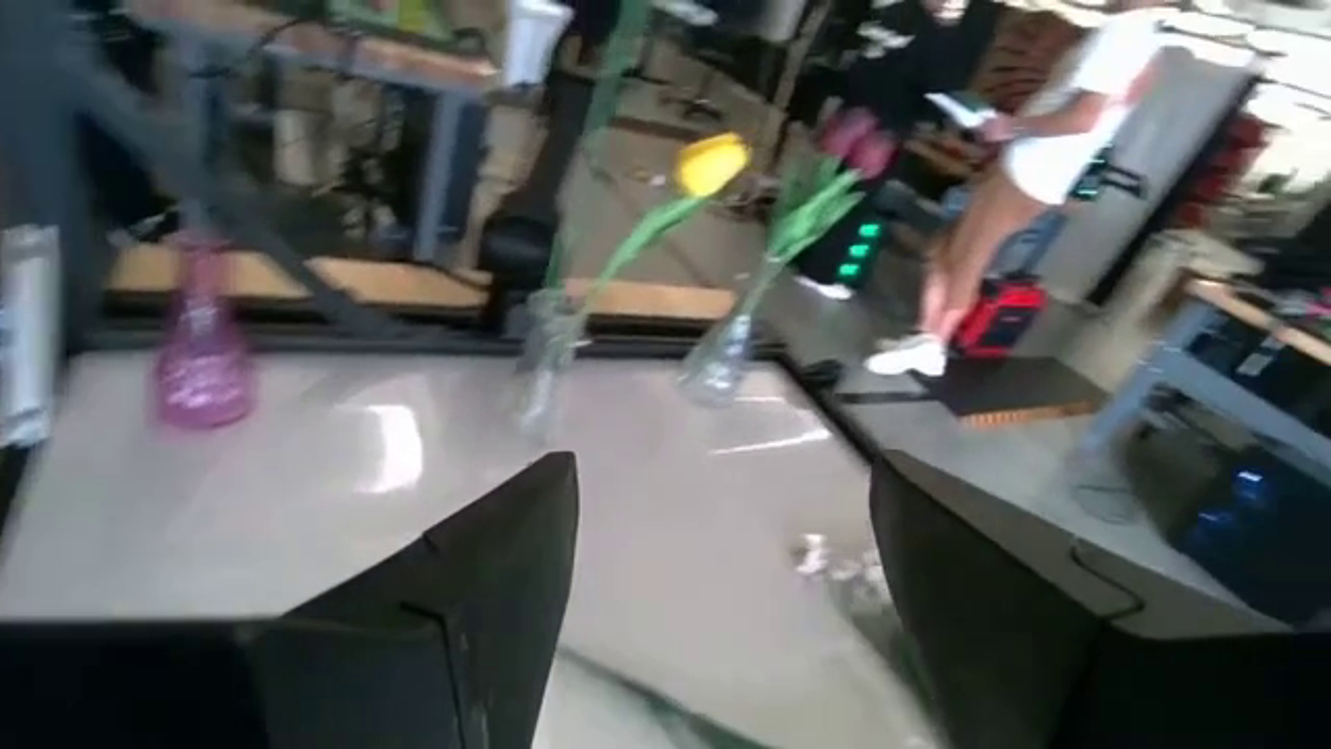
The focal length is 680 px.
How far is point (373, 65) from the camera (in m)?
1.629
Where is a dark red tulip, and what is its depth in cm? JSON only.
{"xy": [853, 123], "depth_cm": 63.3}
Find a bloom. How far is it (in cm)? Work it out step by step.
Position in the image: (714, 159)
Edges: (679, 181), (744, 148)
Apparent span = √((744 − 679)² + (181 − 148)²) = 73 px
Real span ≈ 4.8 cm
Distance = focal length × real span ÷ apparent span = 680 × 4.8 ÷ 73 = 44.7 cm
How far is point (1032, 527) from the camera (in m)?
0.076
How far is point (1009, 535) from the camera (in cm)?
7.4
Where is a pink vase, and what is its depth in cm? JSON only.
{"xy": [204, 367], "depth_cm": 49.6}
